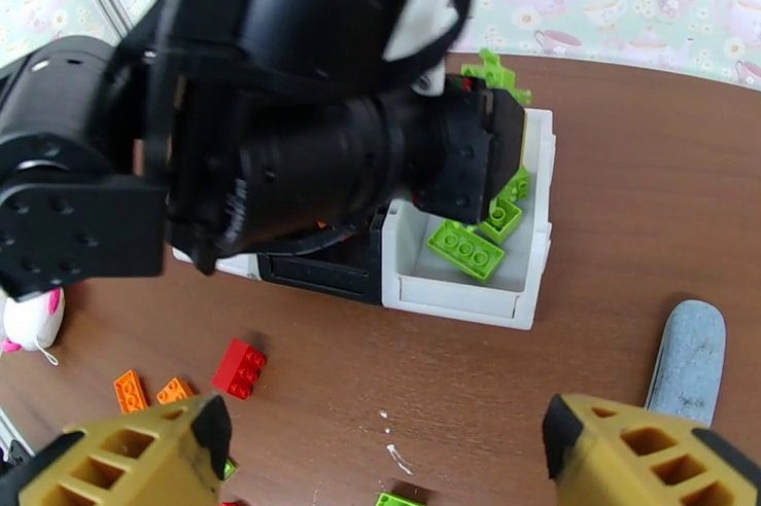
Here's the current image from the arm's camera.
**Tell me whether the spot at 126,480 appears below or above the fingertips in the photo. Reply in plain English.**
In the photo, the spot at 126,480 is below the fingertips.

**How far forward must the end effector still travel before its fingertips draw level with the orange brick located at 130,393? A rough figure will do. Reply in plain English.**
Around 0.16 metres to go.

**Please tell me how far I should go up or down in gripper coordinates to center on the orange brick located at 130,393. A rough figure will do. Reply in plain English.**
You'd move 0.24 metres down.

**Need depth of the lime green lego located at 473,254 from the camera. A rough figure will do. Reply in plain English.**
About 0.37 metres from the camera.

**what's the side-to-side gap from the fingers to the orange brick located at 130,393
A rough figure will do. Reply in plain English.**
Something like 0.28 metres left.

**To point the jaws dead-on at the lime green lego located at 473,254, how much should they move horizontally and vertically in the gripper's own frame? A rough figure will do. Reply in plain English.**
Shift 0.06 metres right and 0.12 metres down.

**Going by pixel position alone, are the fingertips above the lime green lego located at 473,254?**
No.

